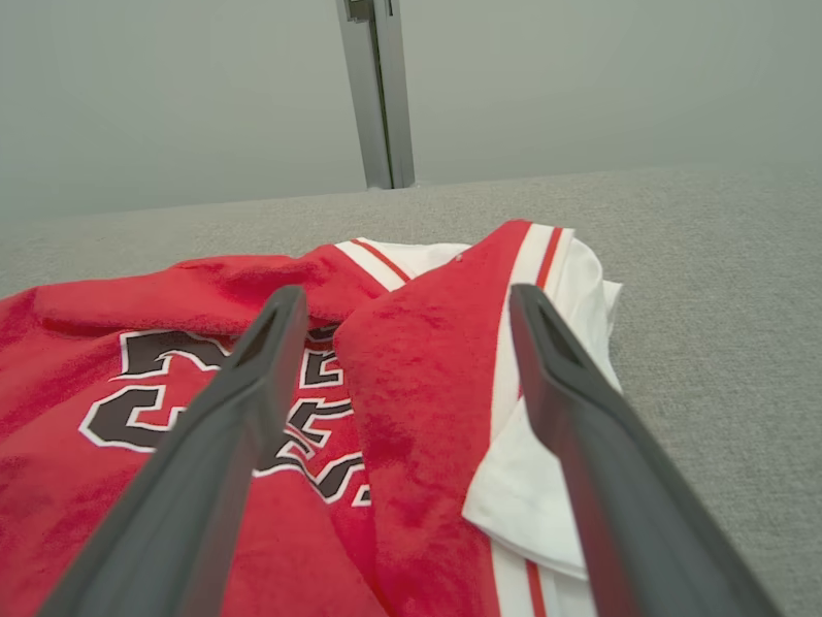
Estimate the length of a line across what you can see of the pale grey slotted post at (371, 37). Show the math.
Actual span ≈ 7.3 cm
Edge pixels: (343, 40), (400, 34)
Apparent span = √((400 - 343)² + (40 - 34)²) = 57 px
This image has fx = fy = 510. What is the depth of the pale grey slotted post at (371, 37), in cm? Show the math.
Distance = focal length × actual span / apparent span = 510 × 7.3 / 57 = 65.3 cm
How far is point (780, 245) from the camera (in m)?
0.303
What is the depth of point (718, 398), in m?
0.213
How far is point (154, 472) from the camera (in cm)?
6.6
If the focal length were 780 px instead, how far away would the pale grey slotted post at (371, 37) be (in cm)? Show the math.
Distance = focal length × actual span / apparent span = 780 × 7.3 / 57 = 99.9 cm
